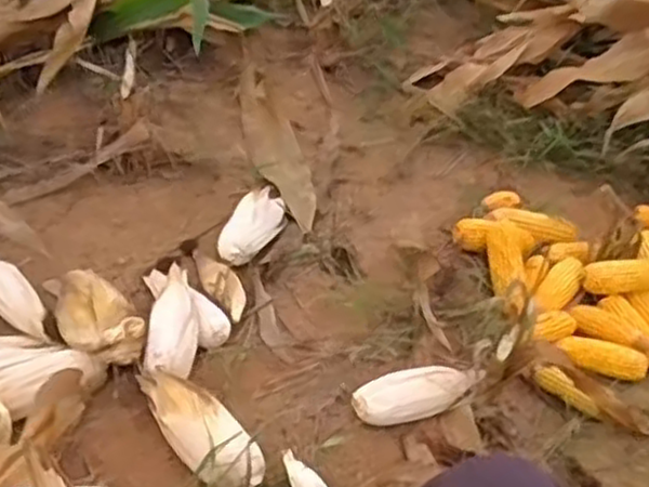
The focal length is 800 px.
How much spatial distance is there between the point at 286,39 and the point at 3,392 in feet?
3.779

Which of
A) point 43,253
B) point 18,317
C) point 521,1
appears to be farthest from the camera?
point 521,1

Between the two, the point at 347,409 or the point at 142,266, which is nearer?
the point at 347,409

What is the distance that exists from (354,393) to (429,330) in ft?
0.548

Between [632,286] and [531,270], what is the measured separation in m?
0.181

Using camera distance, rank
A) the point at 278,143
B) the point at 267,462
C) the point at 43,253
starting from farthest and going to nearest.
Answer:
the point at 278,143, the point at 43,253, the point at 267,462

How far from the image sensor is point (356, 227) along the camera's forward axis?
139.6 cm

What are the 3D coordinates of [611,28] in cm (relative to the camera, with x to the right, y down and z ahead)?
(66.8, -50.0, 189.2)

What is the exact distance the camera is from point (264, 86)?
1748 millimetres

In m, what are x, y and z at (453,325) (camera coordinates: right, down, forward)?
(0.196, 0.124, 1.231)

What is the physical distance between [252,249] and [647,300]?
26.30 inches

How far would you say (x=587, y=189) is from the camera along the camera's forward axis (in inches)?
62.50

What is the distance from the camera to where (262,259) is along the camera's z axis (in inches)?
51.00

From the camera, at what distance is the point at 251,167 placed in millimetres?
1547

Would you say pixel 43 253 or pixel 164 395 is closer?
pixel 164 395

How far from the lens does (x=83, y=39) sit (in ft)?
4.979

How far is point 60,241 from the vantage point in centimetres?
131.8

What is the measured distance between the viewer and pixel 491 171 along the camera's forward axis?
1.598 metres

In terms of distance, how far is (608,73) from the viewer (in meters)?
1.933

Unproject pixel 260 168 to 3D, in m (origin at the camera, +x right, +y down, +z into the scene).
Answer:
(-0.126, -0.147, 1.570)

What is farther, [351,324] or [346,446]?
[351,324]

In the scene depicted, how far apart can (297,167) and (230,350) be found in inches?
20.51

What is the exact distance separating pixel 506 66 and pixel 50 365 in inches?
46.48
